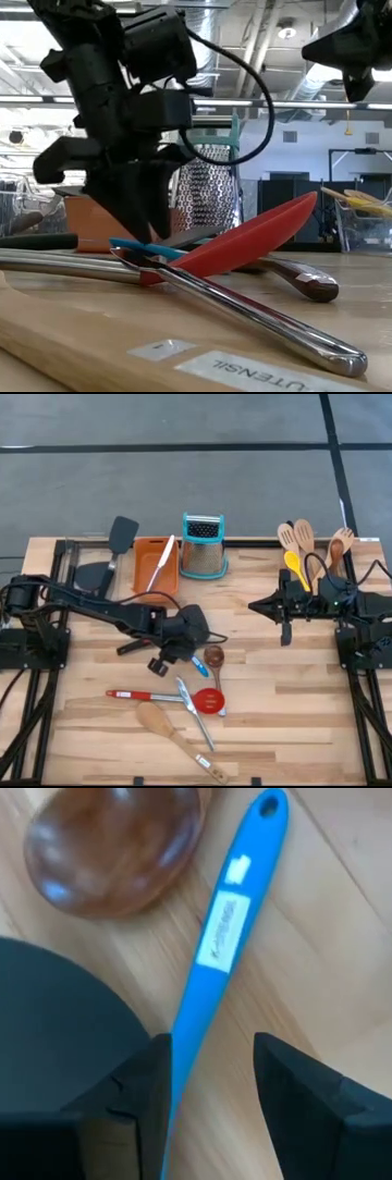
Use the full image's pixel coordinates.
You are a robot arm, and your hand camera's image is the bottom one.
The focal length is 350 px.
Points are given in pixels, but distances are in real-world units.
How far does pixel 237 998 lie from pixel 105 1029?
0.049 m

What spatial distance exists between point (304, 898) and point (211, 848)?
0.131 ft

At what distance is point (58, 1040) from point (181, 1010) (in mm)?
44

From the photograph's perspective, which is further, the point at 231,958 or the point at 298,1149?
the point at 231,958

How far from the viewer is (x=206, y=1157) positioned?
13.3 cm

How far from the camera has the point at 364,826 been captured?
12.7 cm

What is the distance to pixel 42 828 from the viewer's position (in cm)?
11.7

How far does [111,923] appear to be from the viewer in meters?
0.142

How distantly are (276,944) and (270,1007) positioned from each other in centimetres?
2.3

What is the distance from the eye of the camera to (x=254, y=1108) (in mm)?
131

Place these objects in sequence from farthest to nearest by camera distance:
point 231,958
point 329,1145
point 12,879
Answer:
point 12,879, point 231,958, point 329,1145

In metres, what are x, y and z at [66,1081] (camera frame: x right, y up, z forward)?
(-0.045, -0.034, 0.121)

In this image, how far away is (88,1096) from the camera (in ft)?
0.214

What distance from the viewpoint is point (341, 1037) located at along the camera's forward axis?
0.127 m

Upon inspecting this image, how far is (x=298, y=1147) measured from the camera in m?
0.076

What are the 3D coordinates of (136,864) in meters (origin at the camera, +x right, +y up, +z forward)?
(-0.020, 0.040, 0.117)

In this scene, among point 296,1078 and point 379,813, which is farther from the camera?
point 379,813
